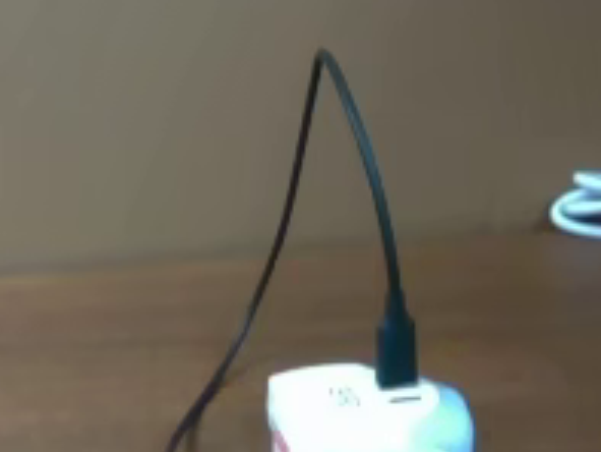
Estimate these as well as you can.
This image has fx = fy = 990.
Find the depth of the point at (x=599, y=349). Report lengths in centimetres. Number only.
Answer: 53
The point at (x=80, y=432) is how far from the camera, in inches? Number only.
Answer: 17
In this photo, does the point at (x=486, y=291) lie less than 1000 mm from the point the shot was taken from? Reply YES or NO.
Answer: YES
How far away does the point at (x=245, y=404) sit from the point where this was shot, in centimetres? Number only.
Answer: 47
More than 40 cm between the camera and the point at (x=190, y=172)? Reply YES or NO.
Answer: YES
